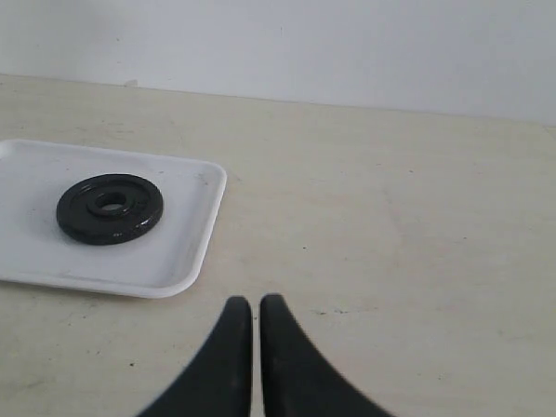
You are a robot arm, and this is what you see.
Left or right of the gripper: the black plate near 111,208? left
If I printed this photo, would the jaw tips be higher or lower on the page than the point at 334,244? lower
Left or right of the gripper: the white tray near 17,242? left
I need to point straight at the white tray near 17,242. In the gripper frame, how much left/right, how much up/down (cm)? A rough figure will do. 20 cm left, 9 cm down
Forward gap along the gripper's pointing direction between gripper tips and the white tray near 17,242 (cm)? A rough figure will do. around 25 cm
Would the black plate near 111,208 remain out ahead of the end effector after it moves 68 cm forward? no
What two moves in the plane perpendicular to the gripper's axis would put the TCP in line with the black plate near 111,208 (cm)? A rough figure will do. 13 cm left, 8 cm down
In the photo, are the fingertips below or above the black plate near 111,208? below
